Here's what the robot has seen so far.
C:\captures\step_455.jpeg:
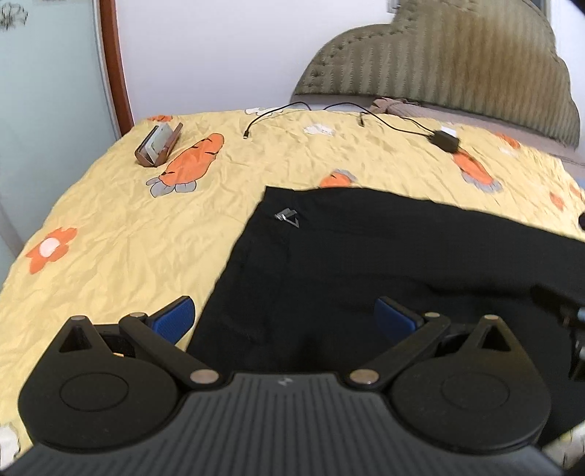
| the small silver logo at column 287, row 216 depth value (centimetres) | 35 |
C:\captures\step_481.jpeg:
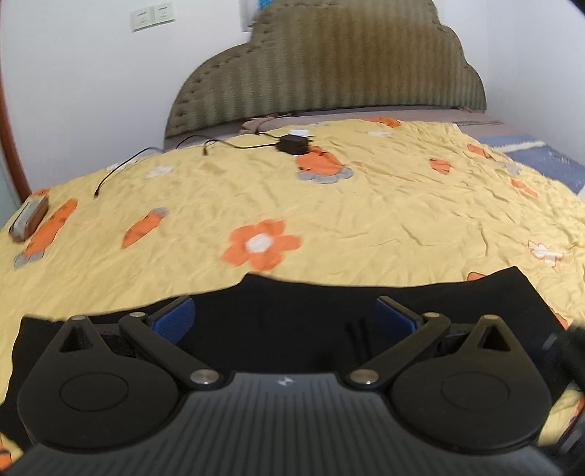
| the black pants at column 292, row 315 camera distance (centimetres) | 24 |
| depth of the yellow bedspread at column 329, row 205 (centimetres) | 39 |
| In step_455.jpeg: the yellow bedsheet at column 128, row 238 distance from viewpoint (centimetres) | 32 |
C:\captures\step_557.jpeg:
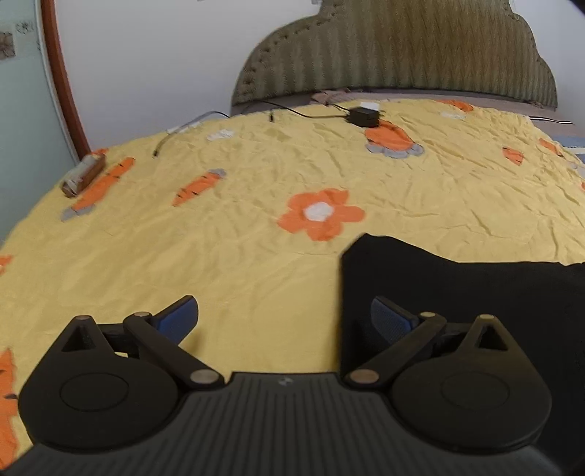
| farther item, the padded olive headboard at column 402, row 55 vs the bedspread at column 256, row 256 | padded olive headboard |
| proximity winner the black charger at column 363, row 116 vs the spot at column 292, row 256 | spot at column 292, row 256 |
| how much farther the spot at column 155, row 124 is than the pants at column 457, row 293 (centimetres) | 84 |
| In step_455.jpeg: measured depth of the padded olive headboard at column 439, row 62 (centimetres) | 85 |
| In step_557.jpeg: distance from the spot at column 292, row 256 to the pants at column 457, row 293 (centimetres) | 15 |
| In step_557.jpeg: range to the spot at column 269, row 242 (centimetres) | 27 |
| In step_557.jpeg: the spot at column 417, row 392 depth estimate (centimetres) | 5 |
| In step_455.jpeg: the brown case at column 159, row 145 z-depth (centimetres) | 49 |
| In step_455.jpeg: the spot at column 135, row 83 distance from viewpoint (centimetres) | 89 |
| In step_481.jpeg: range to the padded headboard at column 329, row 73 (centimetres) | 105 |
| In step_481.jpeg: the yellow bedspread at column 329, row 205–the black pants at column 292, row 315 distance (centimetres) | 20 |
